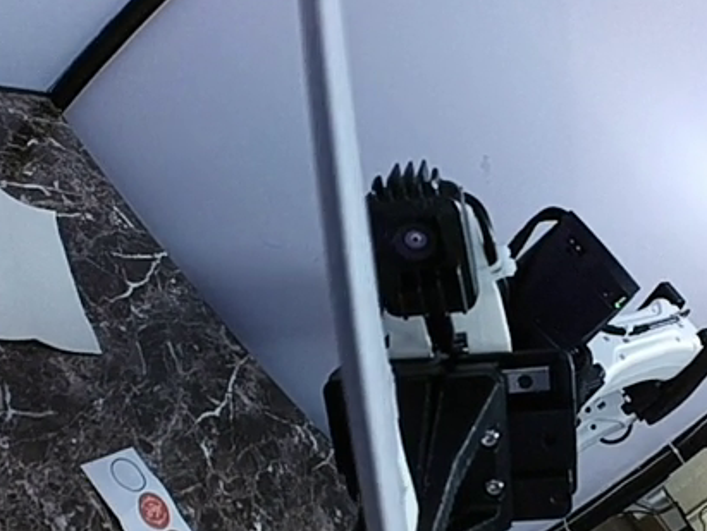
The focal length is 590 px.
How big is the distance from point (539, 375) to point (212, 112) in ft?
2.278

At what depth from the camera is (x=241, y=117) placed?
799mm

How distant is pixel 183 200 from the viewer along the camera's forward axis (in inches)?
32.69

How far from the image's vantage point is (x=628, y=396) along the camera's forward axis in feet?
1.692

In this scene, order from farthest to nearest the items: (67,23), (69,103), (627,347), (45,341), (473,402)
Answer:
(69,103), (67,23), (45,341), (627,347), (473,402)

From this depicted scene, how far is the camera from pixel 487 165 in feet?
2.474

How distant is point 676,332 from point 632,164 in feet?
1.135

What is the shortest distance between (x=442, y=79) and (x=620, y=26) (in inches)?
10.07

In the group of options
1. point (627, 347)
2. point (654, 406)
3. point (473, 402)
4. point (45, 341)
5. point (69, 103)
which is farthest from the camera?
point (69, 103)

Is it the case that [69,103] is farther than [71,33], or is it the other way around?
[69,103]

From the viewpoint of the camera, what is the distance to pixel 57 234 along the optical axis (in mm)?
575

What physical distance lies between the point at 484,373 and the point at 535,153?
59.5 centimetres

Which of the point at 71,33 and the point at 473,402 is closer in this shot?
the point at 473,402

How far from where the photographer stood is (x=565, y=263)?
0.276 m

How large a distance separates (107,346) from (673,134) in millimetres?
733

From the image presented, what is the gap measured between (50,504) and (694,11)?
0.912m

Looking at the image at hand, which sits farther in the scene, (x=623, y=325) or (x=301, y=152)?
(x=301, y=152)

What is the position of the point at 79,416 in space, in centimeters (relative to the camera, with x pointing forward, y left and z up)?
(43.9, 22.6, -12.1)

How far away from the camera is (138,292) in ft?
2.092

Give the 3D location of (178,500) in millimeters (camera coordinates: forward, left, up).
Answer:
(463, 153, -199)

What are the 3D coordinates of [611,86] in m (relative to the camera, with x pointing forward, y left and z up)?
(0.710, -0.339, 0.242)

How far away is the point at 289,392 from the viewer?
84.6 cm

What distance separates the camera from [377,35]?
75.2 cm
